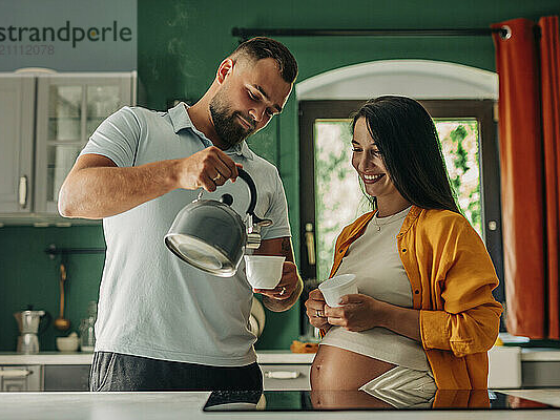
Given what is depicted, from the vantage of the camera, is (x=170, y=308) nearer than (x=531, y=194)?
Yes

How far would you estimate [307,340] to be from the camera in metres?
3.30

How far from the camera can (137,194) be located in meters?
1.35

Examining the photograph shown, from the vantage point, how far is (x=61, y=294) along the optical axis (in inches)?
136

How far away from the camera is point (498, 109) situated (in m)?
3.43

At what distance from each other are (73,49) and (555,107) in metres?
2.60

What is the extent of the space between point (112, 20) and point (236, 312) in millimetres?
2485

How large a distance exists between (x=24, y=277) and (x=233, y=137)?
224 cm

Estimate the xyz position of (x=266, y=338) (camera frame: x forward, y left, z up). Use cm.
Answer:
(337, 7, -67)

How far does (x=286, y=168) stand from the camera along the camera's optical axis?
3.49m

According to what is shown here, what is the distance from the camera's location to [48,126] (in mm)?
3248

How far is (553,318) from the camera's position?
125 inches

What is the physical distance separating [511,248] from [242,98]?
2.09m

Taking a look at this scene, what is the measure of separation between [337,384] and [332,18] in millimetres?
2602

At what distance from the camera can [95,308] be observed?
3.33 meters

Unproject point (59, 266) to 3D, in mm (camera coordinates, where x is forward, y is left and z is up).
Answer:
(3497, 1175, -299)

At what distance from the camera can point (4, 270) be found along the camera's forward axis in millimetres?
3511

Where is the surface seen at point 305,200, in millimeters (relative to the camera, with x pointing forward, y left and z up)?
(3588, -139, 55)

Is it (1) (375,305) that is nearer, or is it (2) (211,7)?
(1) (375,305)

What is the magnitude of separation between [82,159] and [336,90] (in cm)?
242

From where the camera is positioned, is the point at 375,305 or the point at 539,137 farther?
the point at 539,137
